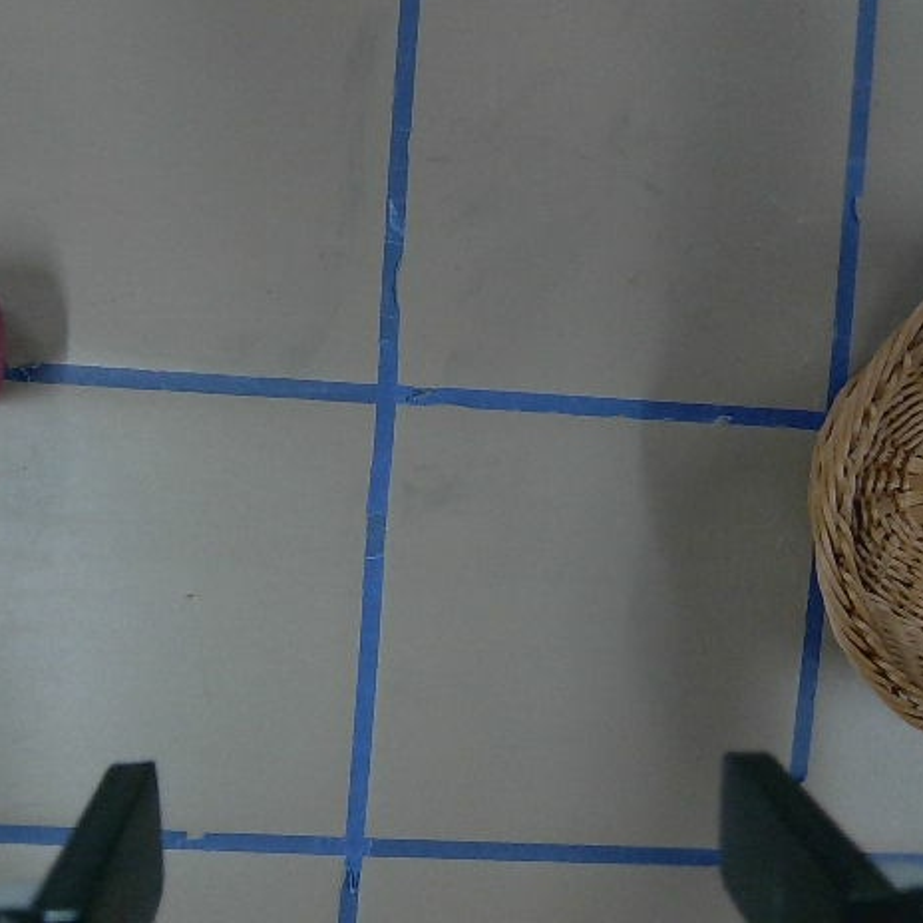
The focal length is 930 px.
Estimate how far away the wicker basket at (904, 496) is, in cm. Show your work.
Actual span ≈ 18.2 cm
Edges: (904, 325), (904, 717)
Span in the image = 717 − 325 = 392 px
Depth = focal length × actual span / span in the image = 930 × 18.2 / 392 = 43.2 cm
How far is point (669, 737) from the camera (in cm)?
49.4
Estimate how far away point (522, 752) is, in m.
0.490
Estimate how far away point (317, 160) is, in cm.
46.4
